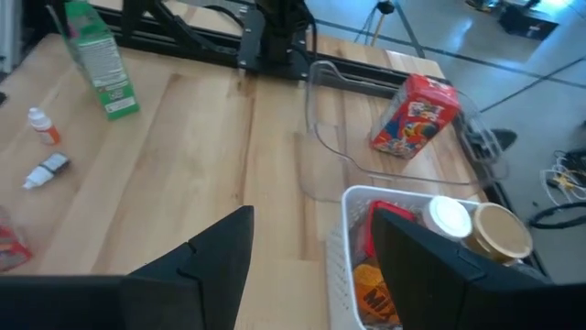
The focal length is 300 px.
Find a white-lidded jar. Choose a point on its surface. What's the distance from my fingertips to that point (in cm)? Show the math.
Where the fingertips would meet: at (319, 217), depth ~ 10.9 cm
White-lidded jar: at (444, 214), depth ~ 28.6 cm
Forward = object depth - fingertip depth = 28.6 - 10.9 = 17.7 cm
Right of the fingertips ~ 13.9 cm
Down from the fingertips ~ 2.8 cm
Distance = sqrt(forward**2 + right**2 + down**2) = sqrt(17.7**2 + 13.9**2 + 2.8**2) = 22.7 cm
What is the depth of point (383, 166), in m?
0.464
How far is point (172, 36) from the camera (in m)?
0.482
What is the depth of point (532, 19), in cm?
336.0
